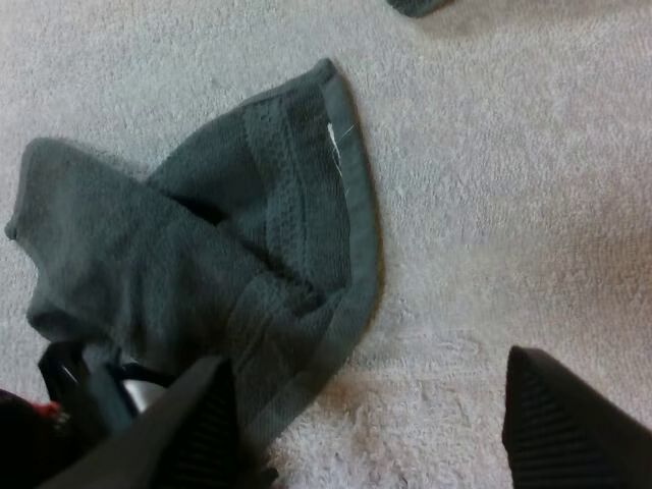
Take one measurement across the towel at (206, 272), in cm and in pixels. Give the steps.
Actual size ≈ 18.5 cm
Opposite edges: (173, 152), (254, 445)
Size in the image = √((254 − 173)² + (445 − 152)²) = 304 px
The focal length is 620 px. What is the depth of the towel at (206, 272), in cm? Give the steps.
Depth = focal length × actual size ÷ size in the image = 620 × 18.5 ÷ 304 = 37.7 cm
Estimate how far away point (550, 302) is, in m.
0.315
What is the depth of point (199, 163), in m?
0.379
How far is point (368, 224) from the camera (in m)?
0.352
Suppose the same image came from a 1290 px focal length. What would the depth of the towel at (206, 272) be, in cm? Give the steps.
Depth = focal length × actual size ÷ size in the image = 1290 × 18.5 ÷ 304 = 78.5 cm
